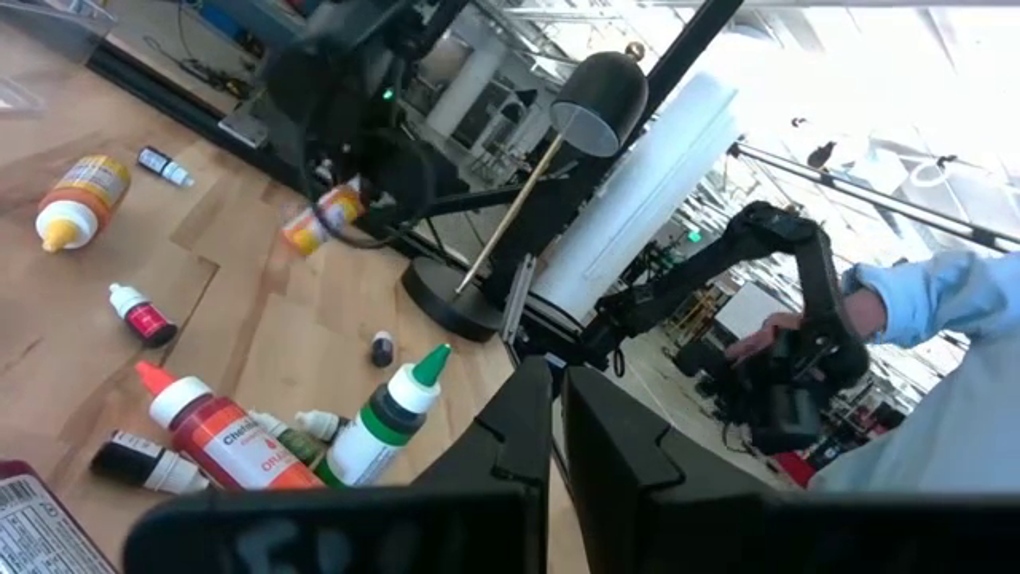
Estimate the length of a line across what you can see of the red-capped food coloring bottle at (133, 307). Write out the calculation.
True size ≈ 4.1 cm
Opposite edges: (111, 285), (167, 342)
Size in pixels = √((167 − 111)² + (342 − 285)²) = 80 px
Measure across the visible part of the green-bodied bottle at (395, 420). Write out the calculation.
True size ≈ 2.5 cm
Opposite edges: (370, 399), (411, 434)
Size in pixels = √((411 − 370)² + (434 − 399)²) = 54 px
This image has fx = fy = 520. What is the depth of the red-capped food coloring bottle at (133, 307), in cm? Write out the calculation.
Depth = focal length × true size / size in pixels = 520 × 4.1 / 80 = 26.6 cm
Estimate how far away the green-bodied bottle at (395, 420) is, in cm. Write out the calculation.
Depth = focal length × true size / size in pixels = 520 × 2.5 / 54 = 24.1 cm
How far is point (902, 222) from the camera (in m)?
3.310
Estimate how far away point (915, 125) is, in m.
3.172
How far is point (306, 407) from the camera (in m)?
0.285
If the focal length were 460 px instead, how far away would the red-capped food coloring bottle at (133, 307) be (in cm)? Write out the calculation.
Depth = focal length × true size / size in pixels = 460 × 4.1 / 80 = 23.6 cm
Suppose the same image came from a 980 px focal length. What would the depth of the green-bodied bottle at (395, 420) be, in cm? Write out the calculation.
Depth = focal length × true size / size in pixels = 980 × 2.5 / 54 = 45.4 cm
